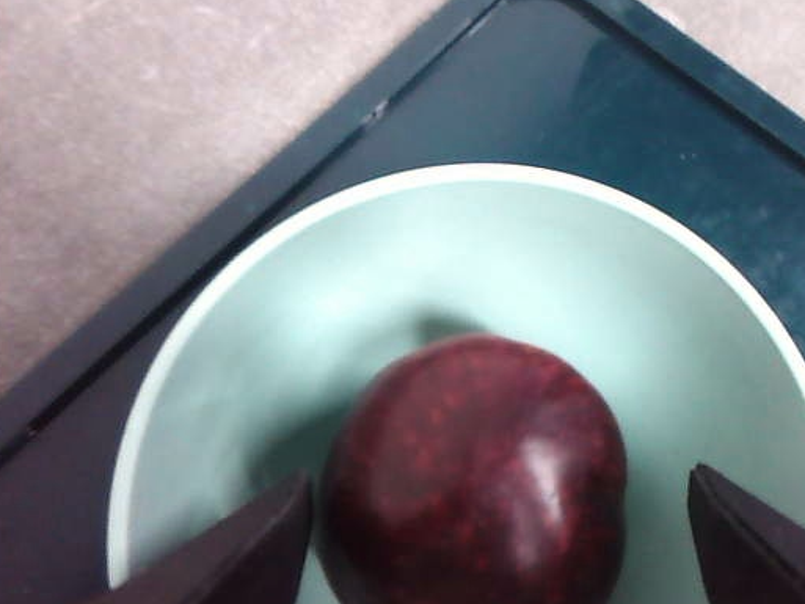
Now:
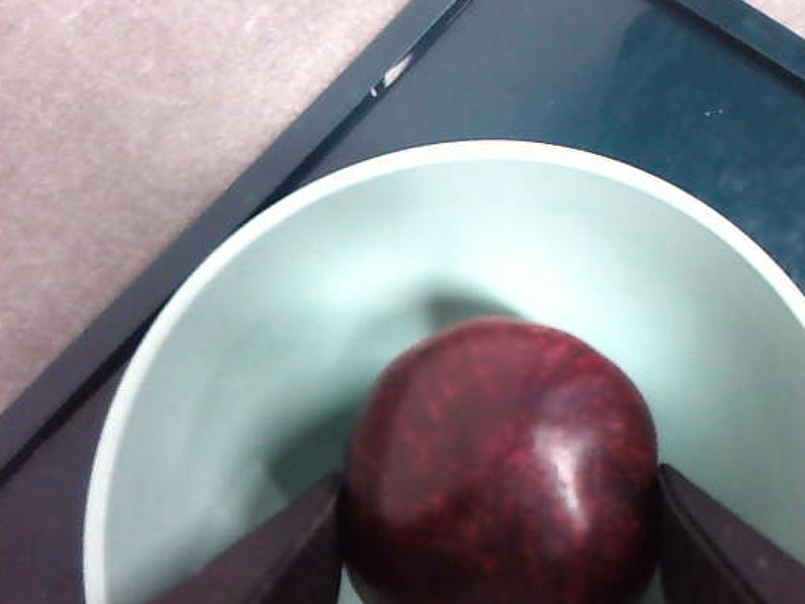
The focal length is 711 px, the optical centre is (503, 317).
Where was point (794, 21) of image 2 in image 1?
[761, 77]
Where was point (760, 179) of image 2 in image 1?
[728, 219]
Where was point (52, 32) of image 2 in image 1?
[54, 33]
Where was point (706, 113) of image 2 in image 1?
[681, 156]
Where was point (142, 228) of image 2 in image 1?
[139, 230]
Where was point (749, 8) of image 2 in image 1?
[722, 64]
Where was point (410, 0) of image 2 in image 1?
[409, 31]
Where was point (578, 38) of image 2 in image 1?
[566, 79]
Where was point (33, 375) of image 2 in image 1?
[22, 370]
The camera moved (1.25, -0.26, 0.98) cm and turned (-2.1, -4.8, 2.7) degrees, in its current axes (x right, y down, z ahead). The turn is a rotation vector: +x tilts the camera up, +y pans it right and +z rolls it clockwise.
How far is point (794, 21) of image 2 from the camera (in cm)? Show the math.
Same point in image 1: (761, 77)
Lens distortion: small
With the camera's turn undone = (761, 77) rotated by (2.1, 4.8, -2.7) degrees = (822, 25)
Parallax in x = 822 - 794 = 28 px
Pixels from centre = 822 - 503 = 319 px
Depth = (focal length * move right - pixels from centre * move ahead) / parallax = (711 * 1.25 - 319 * 0.98) / 28 = (888.75 - 312.62) / 28 = 576.13 / 28 = 20.6 cm
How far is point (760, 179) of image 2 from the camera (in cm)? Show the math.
Same point in image 1: (728, 219)
Lens distortion: small
With the camera's turn undone = (728, 219) rotated by (2.1, 4.8, -2.7) degrees = (791, 177)
Parallax in x = 791 - 760 = 31 px
Pixels from centre = 791 - 503 = 288 px
Depth = (focal length * move right - pixels from centre * move ahead) / parallax = (711 * 1.25 - 288 * 0.98) / 31 = (888.75 - 282.24) / 31 = 606.51 / 31 = 19.6 cm
